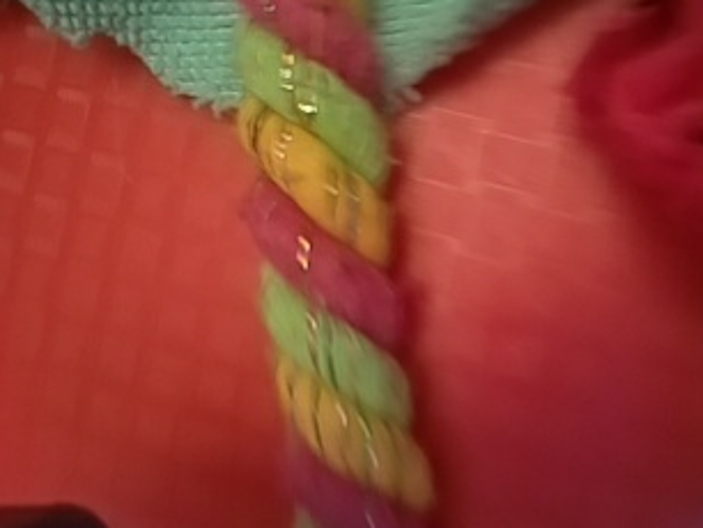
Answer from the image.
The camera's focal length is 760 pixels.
1. Is the point at column 178, row 471 located more distant from the camera compared to the point at column 669, row 336? Answer in JSON.
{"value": true}
2. Is the point at column 226, row 249 more distant from the camera than 20 centimeters? Answer in JSON.
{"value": false}
3. Guess how far the point at column 104, row 49 is from the lens. Report lengths in cm. Answer in JSON.
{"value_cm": 12.1}
4. Distance of the point at column 575, row 317 from the lens? Report lengths in cm. Answer in JSON.
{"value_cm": 10.4}
5. How far does the point at column 508, row 414 lie from the point of view of this shot? Report lengths in cm. Answer in JSON.
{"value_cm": 10.6}
